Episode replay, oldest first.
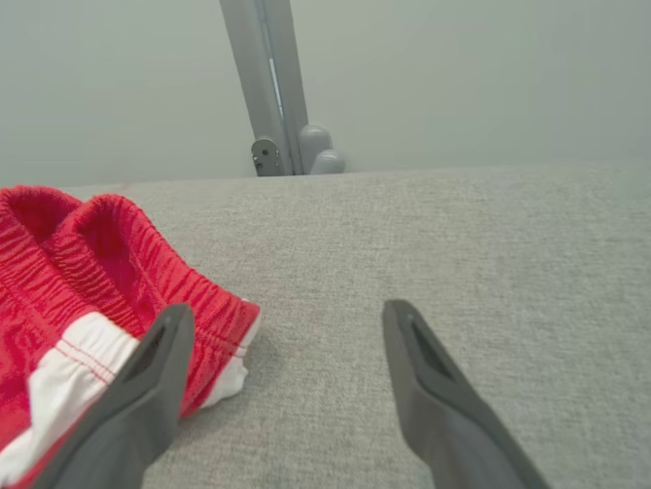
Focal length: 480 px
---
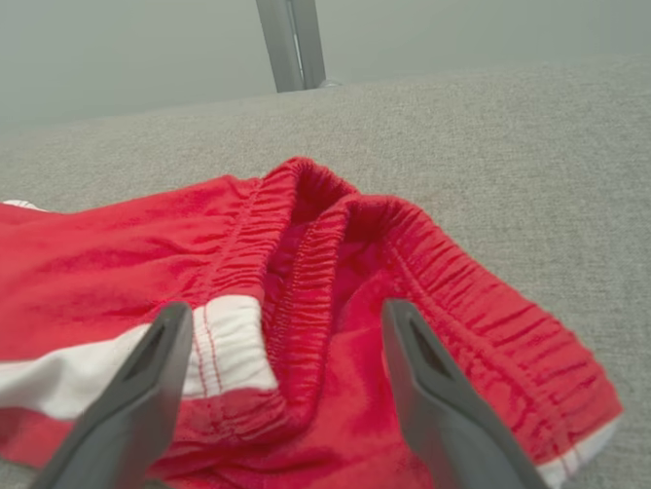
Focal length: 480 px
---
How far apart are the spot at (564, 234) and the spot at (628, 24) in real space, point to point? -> ~21.6 inches
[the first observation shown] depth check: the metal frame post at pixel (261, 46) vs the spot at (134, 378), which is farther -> the metal frame post at pixel (261, 46)
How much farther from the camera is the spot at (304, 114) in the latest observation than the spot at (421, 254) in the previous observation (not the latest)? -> 3.6 inches
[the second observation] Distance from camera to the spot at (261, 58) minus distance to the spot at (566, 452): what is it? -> ~22.5 inches
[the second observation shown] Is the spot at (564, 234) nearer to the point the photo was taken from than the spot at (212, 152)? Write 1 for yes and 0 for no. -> 1
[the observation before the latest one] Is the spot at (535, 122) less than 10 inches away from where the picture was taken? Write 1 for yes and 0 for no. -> 0
